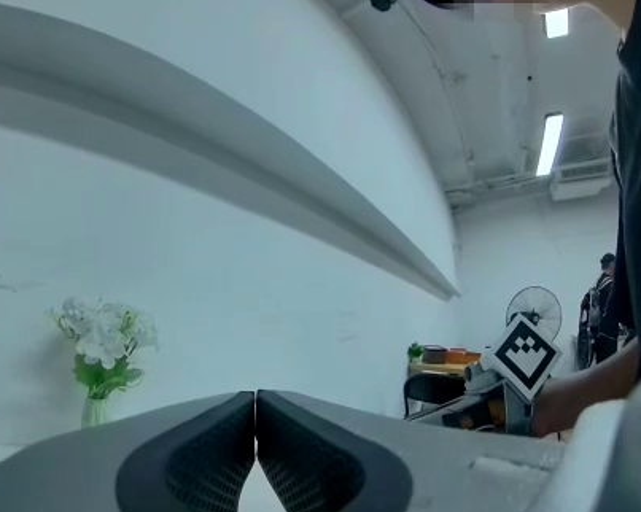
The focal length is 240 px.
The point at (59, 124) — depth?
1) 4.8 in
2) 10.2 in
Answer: 2
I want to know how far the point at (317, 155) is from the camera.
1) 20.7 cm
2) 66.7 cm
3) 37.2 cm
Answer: 2
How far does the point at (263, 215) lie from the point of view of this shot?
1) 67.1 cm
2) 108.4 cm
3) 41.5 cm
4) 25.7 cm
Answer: 1
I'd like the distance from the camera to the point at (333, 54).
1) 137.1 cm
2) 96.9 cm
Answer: 2
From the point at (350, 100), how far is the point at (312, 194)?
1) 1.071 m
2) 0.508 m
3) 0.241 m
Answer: 2
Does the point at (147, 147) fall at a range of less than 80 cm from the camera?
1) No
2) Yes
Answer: 2
